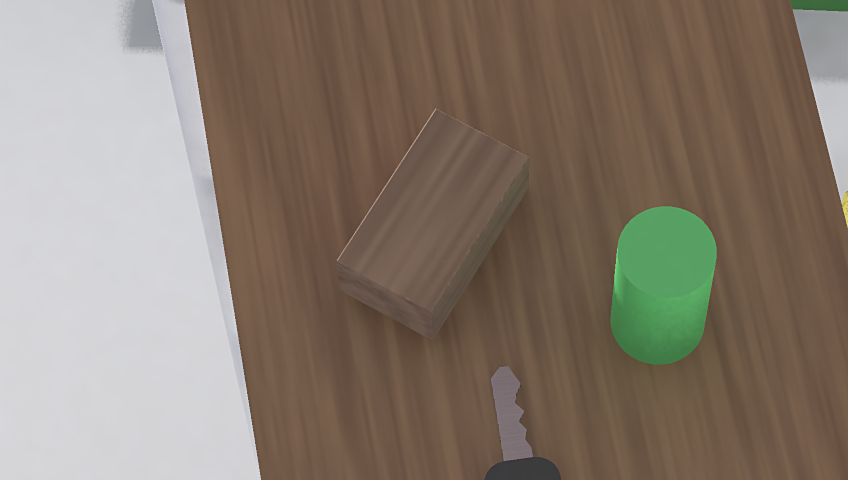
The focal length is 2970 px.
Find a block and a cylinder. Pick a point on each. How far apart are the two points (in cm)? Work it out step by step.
Block: pixel (433, 224), depth ≈ 84.4 cm
Cylinder: pixel (662, 284), depth ≈ 80.4 cm
Gap across the image ≈ 6.4 cm
Depth gap = 84.4 - 80.4 = 4.0 cm
Distance = √(gap across the image² + depth gap²) = √(6.4² + 4.0²) = 7.5 cm
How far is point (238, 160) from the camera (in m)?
0.88
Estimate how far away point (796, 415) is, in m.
0.84
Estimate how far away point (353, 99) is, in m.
0.89
